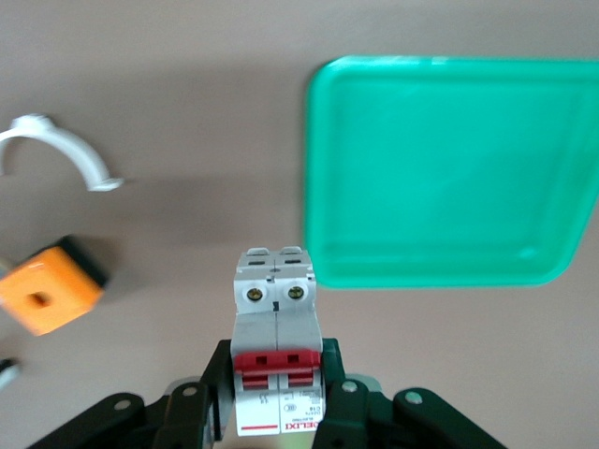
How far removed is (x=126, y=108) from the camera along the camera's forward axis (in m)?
0.374

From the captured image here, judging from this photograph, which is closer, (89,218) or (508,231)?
(89,218)

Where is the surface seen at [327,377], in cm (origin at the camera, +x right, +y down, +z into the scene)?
(0.9, 5.3, 12.7)

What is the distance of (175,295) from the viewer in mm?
482

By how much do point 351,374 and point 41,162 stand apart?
1.645 ft

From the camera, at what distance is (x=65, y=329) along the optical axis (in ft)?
1.640

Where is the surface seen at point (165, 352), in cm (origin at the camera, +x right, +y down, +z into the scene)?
(-19.9, 18.4, 52.6)

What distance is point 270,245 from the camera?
455 mm

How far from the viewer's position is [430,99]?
0.384 m

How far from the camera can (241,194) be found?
1.386ft

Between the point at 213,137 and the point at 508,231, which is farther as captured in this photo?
the point at 508,231

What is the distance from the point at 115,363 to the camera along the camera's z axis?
53.2 cm

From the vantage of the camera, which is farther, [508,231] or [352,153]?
[508,231]

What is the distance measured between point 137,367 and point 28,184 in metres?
0.296

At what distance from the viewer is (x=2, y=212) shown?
0.418 meters

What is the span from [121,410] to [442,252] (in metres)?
0.434

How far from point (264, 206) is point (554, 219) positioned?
361 mm

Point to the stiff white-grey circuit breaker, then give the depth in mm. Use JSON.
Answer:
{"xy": [275, 341], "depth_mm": 140}
